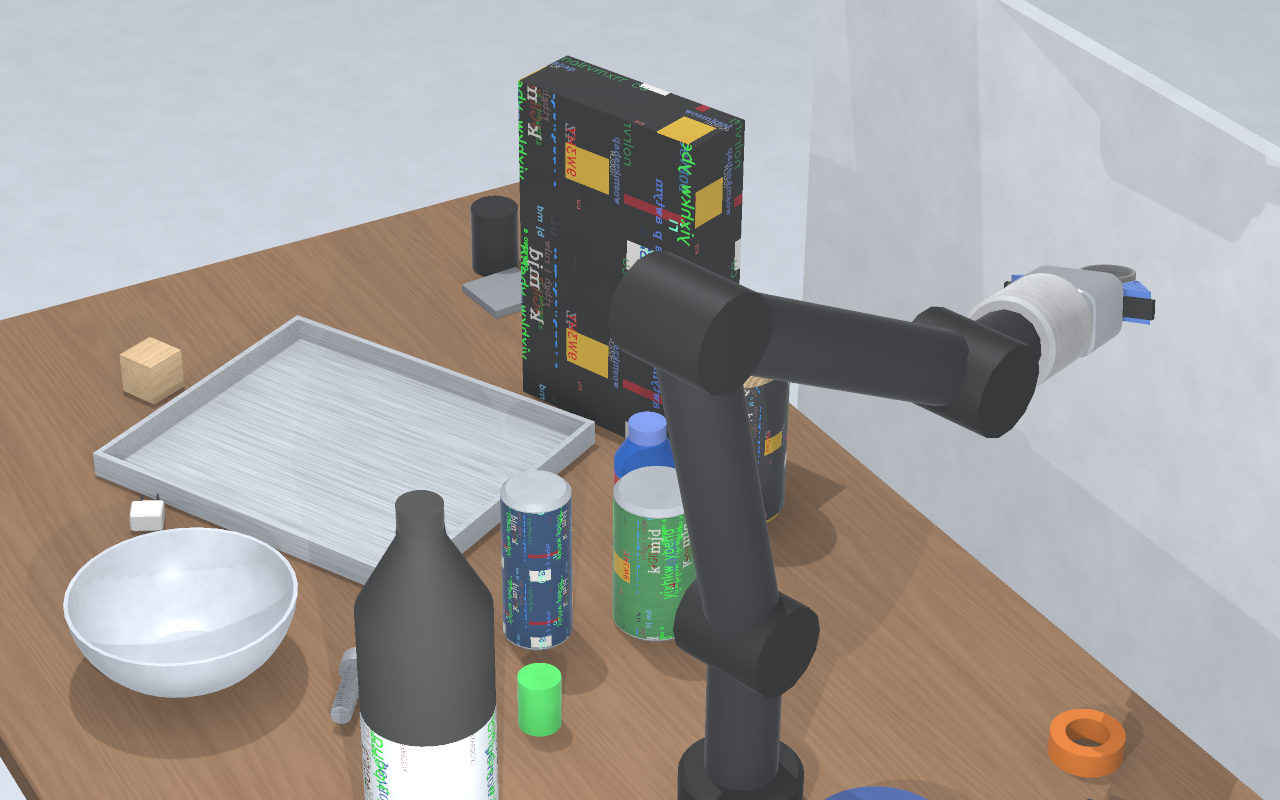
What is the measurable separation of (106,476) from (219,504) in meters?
0.12

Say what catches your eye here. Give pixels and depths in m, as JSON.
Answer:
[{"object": "box", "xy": [607, 212], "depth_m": 2.174}]

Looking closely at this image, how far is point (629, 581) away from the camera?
2013 millimetres

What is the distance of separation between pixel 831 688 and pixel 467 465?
40.7 cm

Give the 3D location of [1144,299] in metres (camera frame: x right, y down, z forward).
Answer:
(0.362, -0.072, 1.922)

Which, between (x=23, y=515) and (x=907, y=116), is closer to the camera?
(x=23, y=515)

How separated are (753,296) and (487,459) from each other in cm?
68.9

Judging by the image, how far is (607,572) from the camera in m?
2.11

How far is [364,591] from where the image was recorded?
1678 mm

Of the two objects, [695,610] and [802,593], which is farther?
[802,593]

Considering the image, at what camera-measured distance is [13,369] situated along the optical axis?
236.1 centimetres

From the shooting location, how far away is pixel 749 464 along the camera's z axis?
1.68 m

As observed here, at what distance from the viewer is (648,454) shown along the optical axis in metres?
2.09

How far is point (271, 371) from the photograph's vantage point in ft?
7.73

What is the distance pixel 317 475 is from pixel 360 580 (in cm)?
15.4

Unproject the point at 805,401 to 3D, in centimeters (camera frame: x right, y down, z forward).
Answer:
(18.6, 0.2, 302.2)

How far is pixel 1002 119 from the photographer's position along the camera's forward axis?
2549mm

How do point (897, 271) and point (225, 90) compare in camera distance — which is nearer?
point (897, 271)
